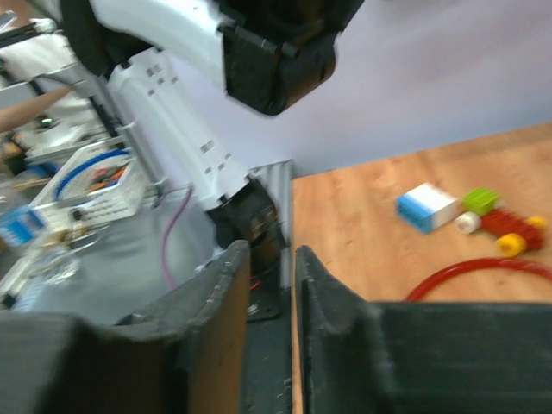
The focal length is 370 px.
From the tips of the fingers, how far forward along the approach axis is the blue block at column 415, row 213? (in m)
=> The blue block at column 415, row 213: 0.253m.
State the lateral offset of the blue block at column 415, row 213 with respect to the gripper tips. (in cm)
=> 19.2cm right or so.
